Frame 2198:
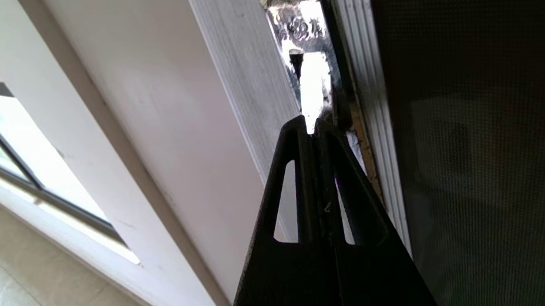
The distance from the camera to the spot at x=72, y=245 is 2.11 m.
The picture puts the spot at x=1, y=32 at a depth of 0.75 m.
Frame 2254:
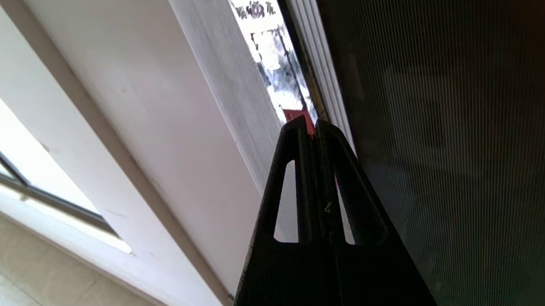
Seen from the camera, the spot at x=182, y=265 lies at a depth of 1.13 m.
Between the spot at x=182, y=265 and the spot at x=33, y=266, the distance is 1.77 m.
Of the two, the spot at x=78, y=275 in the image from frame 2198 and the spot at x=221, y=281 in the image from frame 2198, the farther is the spot at x=78, y=275 in the image from frame 2198.
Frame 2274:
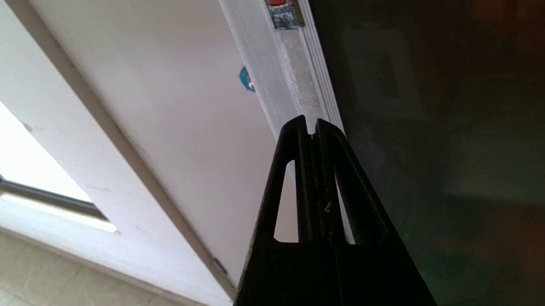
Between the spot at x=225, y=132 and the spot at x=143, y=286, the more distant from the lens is the spot at x=143, y=286.
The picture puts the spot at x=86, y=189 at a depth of 1.26 m.
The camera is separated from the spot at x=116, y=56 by 0.72 m.
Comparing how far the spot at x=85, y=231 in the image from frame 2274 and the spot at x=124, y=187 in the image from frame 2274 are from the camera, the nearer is the spot at x=124, y=187 in the image from frame 2274.
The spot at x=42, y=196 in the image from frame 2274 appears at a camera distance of 1.77 m.
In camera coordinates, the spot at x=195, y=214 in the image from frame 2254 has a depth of 0.89 m.
